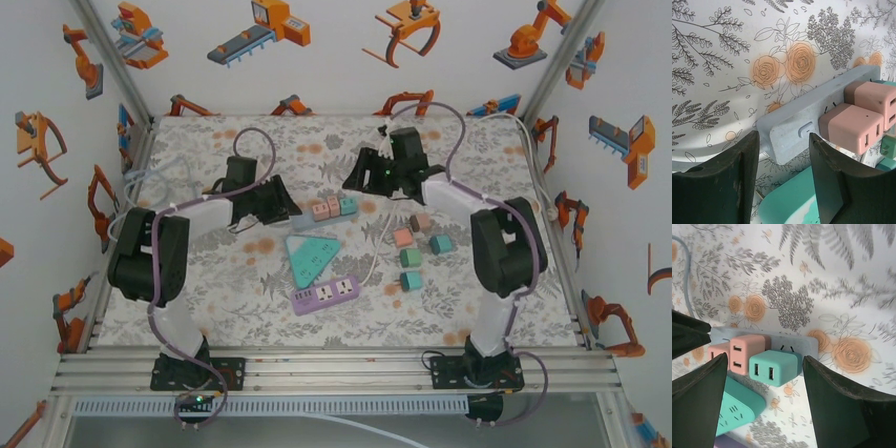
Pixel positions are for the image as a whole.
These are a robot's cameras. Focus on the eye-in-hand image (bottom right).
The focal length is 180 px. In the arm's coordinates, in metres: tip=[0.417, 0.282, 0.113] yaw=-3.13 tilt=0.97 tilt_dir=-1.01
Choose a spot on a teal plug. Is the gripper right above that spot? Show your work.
Teal plug: pixel (775, 367)
Going straight down, the gripper lands at: (802, 348)
Gap right in the image: about -0.006 m
Gap up in the image: about -0.012 m
Image right, in the arm's axes = (cos(yaw), sin(yaw)) = (cos(-3.13), sin(-3.13)) = (-1.000, -0.012)
Image up, in the arm's axes = (-sin(yaw), cos(yaw)) = (0.012, -1.000)
Move = gap right * image right + gap up * image up = -0.006 * (-1.000, -0.012) + (-0.012) * (0.012, -1.000) = (0.006, 0.012) m
Target = tip + move = (0.417, 0.282) + (0.006, 0.012) = (0.423, 0.294) m
Length of the move = sqrt(0.006^2 + 0.012^2) = 0.013 m
Lined up (within 0.02 m)? 0.013 < 0.02, so yes
